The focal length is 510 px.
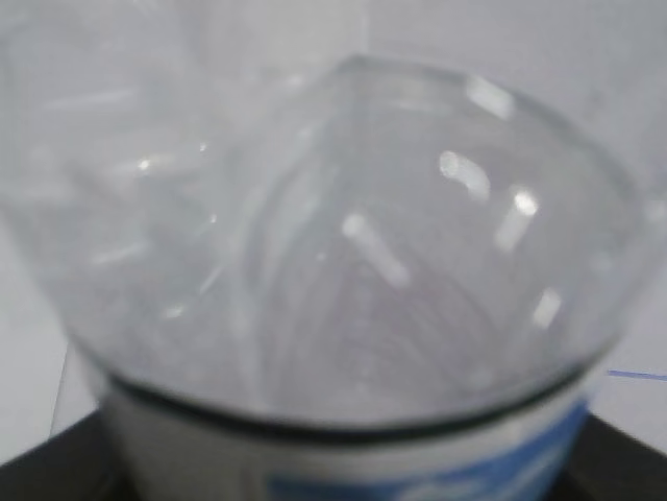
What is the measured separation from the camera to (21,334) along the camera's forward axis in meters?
0.439

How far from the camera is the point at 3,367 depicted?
0.420 metres

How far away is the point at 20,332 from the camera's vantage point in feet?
1.436

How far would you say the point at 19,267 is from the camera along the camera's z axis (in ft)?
1.426

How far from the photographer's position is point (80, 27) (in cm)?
47.7

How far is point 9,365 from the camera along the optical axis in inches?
16.78

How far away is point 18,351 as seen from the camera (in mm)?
435

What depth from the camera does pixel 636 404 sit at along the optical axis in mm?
346

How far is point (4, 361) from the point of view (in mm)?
421
